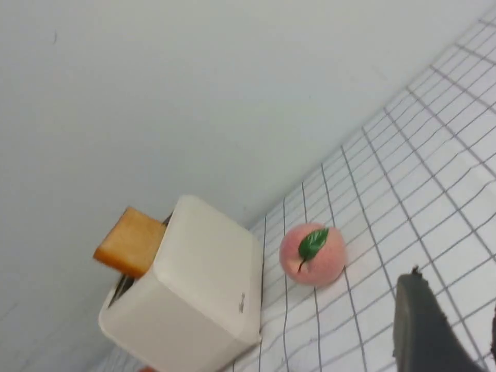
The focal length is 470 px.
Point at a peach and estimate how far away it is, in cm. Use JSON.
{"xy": [313, 254], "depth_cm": 49.0}
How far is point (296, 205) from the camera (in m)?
0.76
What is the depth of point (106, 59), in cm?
70.9
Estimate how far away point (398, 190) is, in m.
0.54
